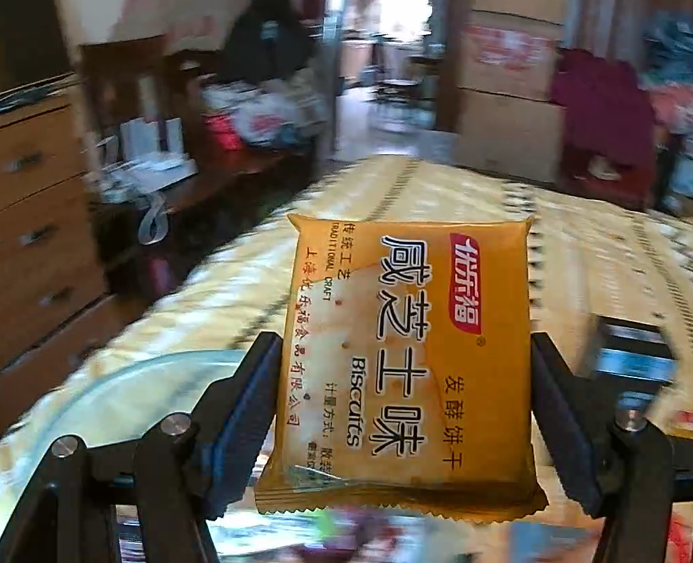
The yellow bedspread near <615, 268> and the orange biscuit packet near <406, 357> differ in depth, and the closer of them is the orange biscuit packet.
A string stretched from the yellow bedspread near <615, 268> to the orange biscuit packet near <406, 357> would measure 93.4 centimeters.
From where the picture was taken, pixel <449, 428> is about 9.9 centimeters away.
From the lens, pixel <264, 16> is about 174.3 centimeters away.
The range from the camera to pixel <198, 127> is 169.1 centimeters.
